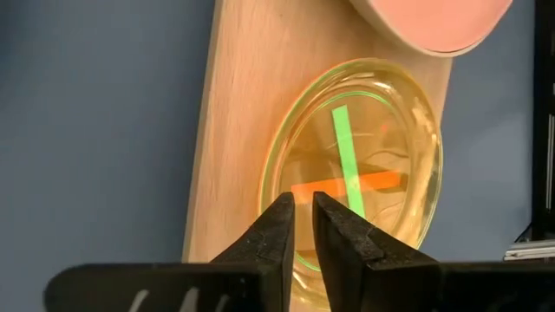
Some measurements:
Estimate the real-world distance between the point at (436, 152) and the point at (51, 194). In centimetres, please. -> 24.0
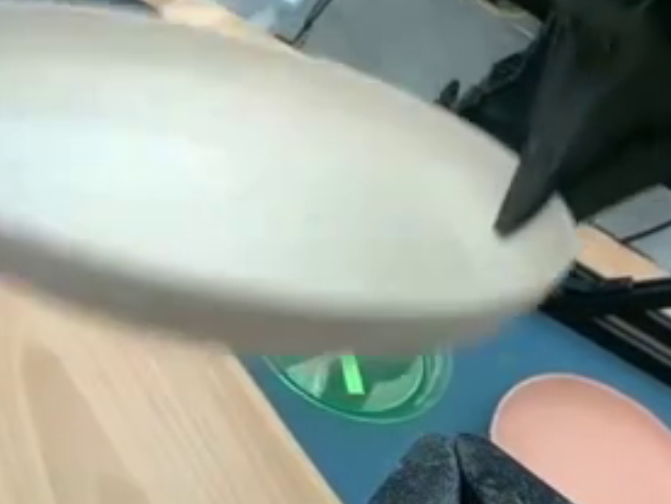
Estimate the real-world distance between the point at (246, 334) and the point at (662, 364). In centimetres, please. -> 60.0
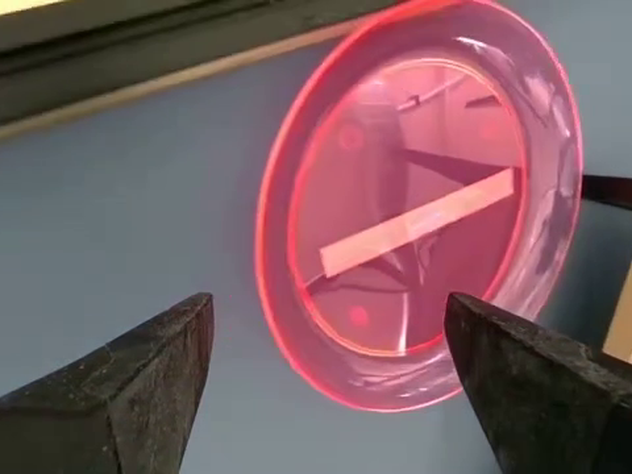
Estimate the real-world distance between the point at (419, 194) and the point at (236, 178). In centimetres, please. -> 7.1
